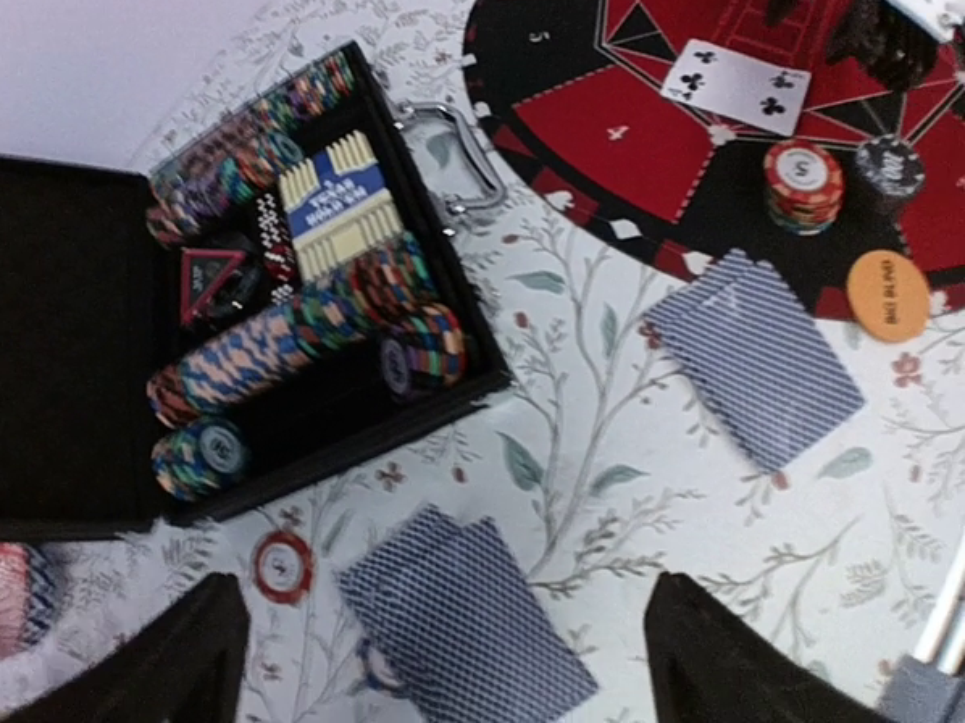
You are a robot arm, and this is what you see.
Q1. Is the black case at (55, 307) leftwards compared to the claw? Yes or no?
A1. Yes.

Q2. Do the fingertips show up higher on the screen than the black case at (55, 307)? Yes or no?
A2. No.

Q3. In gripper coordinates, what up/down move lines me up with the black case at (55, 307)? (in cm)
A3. Down by 3.1 cm.

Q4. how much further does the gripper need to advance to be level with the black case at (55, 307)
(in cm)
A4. 21.7 cm.

